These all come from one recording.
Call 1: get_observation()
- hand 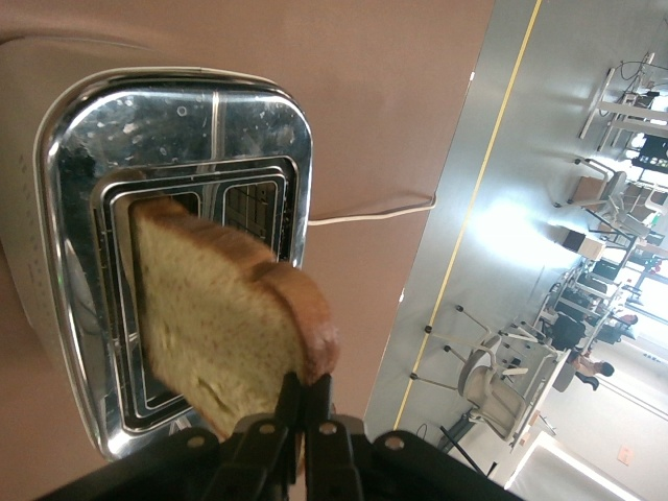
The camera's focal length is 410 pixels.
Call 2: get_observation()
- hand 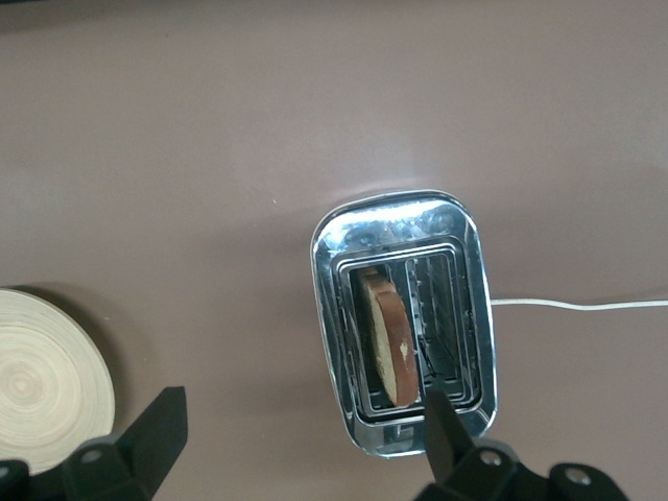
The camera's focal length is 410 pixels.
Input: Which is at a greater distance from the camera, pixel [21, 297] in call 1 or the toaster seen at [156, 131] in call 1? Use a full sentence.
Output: Of pixel [21, 297] in call 1 and the toaster seen at [156, 131] in call 1, the one sitting further away is pixel [21, 297] in call 1.
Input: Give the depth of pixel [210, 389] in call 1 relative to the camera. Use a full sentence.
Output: The camera is separated from pixel [210, 389] in call 1 by 19.4 centimeters.
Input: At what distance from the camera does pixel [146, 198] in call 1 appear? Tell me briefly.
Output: Pixel [146, 198] in call 1 sits 19.7 centimeters from the camera.
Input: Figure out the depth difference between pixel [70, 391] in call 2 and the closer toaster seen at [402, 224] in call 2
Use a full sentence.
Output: From the camera, pixel [70, 391] in call 2 is more distant than the toaster seen at [402, 224] in call 2 by 21.7 centimeters.
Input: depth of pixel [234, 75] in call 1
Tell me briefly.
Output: Pixel [234, 75] in call 1 sits 21.2 centimeters from the camera.
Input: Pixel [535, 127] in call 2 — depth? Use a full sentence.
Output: The camera sees pixel [535, 127] in call 2 at a depth of 51.1 centimeters.
